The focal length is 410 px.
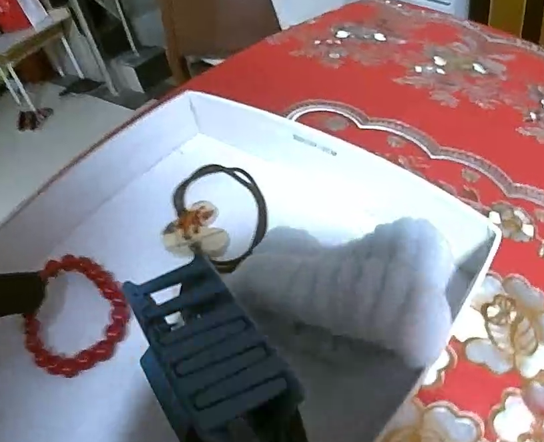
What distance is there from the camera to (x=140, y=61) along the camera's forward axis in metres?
1.954

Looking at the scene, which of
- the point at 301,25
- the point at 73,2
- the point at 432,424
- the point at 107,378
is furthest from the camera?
the point at 73,2

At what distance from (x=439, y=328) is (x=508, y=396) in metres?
0.061

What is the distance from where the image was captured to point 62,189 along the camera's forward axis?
220 millimetres

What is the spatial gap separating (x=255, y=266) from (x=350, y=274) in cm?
3.7

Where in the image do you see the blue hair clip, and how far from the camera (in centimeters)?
[214, 352], 10.6 centimeters

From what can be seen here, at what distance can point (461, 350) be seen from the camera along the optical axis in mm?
155

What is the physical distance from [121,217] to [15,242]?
6.6cm

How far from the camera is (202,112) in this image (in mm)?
260

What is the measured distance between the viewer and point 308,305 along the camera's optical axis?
0.131m

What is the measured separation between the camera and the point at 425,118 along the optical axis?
0.269 m

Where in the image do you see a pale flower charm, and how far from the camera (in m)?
(211, 240), 0.202 m

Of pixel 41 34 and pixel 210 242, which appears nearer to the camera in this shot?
pixel 210 242

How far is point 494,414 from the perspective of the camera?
13.4 cm

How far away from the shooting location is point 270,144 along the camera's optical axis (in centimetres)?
23.5

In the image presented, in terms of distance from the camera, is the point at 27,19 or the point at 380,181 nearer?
the point at 380,181

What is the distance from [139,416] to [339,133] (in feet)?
0.673

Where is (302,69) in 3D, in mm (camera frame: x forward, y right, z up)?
(336, 27, 132)

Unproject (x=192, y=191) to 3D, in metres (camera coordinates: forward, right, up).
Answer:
(0.235, -0.045, 0.018)
